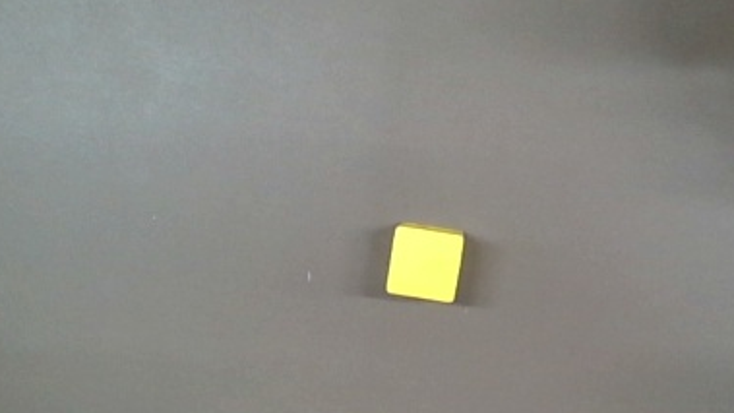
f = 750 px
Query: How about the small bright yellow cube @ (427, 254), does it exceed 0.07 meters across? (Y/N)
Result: N
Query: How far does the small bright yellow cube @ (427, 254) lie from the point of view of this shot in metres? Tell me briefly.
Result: Looks like 0.540 meters.
